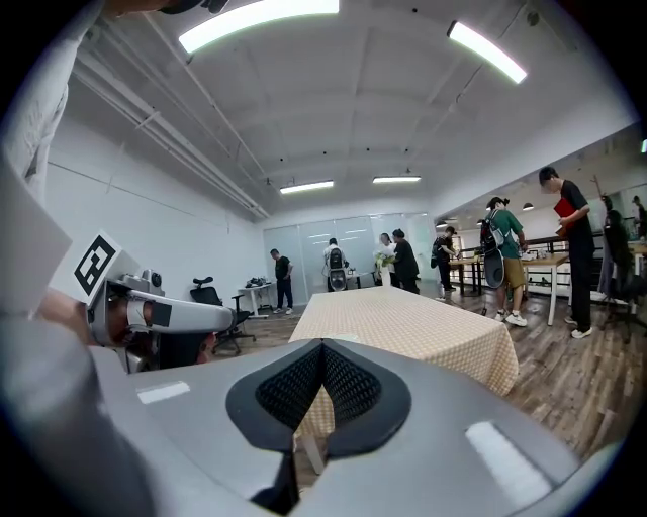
Looking at the surface at 262,196 and the surface at 329,148, the camera sits closer to the surface at 329,148.
Looking through the camera, the surface at 276,195 is about 445 cm away.
In this image, the depth of the surface at 356,256 is roughly 432 cm.
Along the camera's viewing axis, the surface at 412,190 is 435 cm out.
Along the camera's viewing axis, the surface at 227,282 is 283 cm out.
Between the surface at 227,282 and the surface at 329,148, the distance is 375 cm.
The surface at 411,145 is at a depth of 301 cm.
